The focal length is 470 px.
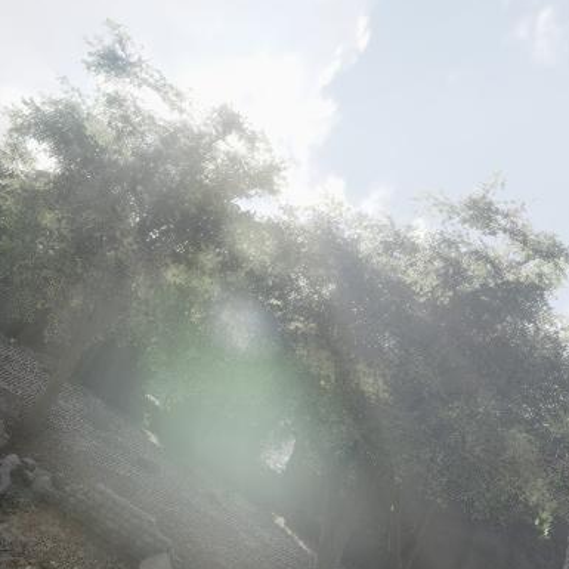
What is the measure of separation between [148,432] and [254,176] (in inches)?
636

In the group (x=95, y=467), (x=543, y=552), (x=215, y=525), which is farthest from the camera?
(x=543, y=552)

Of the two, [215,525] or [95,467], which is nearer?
[95,467]

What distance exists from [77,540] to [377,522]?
1631 centimetres

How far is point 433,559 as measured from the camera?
22110 mm

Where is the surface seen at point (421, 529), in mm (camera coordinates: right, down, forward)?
(5155, 9357, 18725)

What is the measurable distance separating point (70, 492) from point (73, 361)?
433 cm

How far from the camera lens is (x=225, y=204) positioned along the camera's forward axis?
1321cm

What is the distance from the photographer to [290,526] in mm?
22989

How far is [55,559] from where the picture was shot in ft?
32.0

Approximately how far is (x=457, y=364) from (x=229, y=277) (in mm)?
7528

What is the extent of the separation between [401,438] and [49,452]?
33.3ft

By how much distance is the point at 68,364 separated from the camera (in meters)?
14.5

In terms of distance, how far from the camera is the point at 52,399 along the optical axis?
14331mm

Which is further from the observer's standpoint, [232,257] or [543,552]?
[543,552]

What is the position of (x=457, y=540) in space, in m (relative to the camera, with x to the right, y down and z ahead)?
(7.68, 11.50, 22.23)

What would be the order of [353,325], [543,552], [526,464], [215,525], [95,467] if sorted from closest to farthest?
[526,464] → [353,325] → [95,467] → [215,525] → [543,552]

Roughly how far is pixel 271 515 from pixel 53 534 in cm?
1332

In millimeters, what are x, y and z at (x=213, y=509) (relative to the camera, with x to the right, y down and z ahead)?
(-2676, 8238, 17367)

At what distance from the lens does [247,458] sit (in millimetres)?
25713

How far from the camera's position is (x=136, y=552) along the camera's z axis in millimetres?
11024

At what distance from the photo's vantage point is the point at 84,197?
13.6 meters

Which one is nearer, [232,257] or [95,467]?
[95,467]
